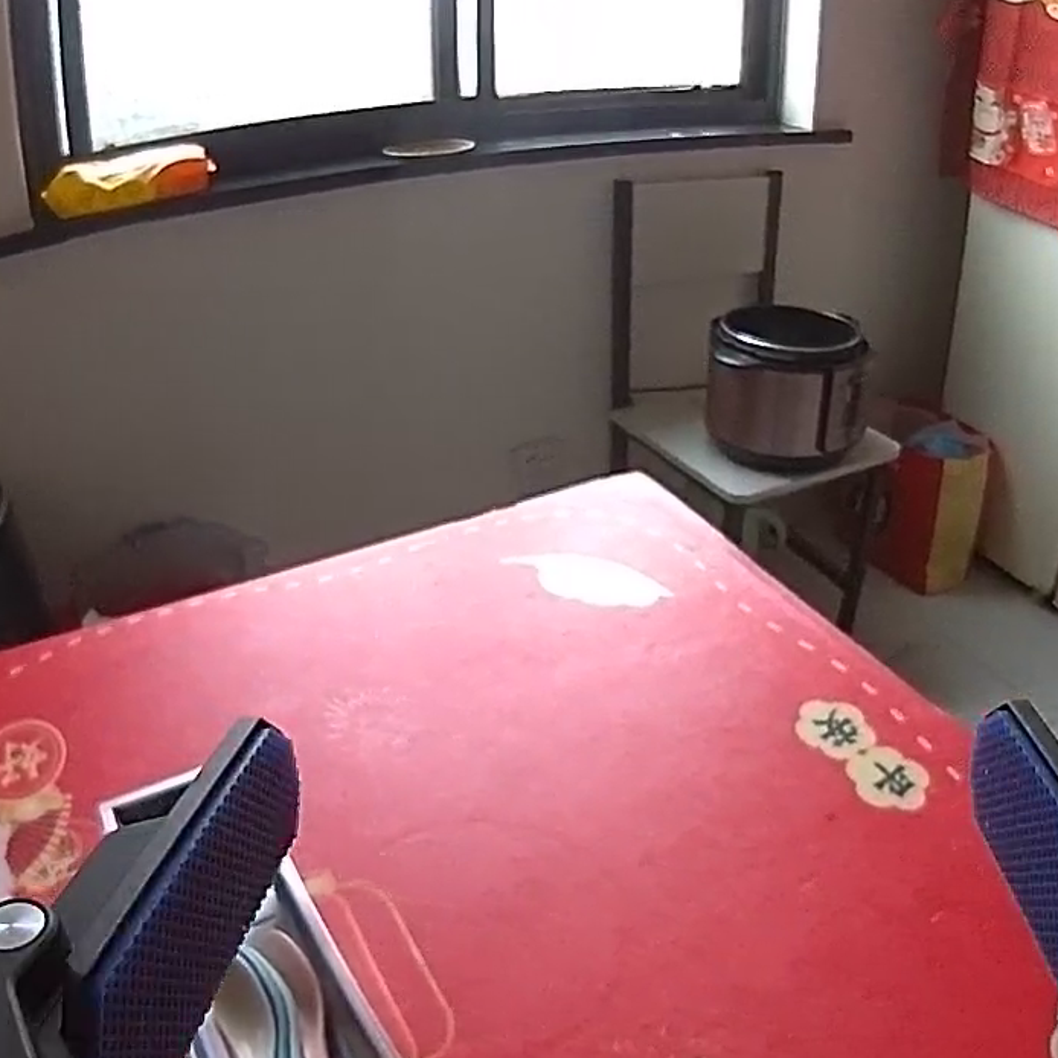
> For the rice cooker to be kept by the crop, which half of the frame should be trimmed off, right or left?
left
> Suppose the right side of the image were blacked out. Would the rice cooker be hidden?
yes
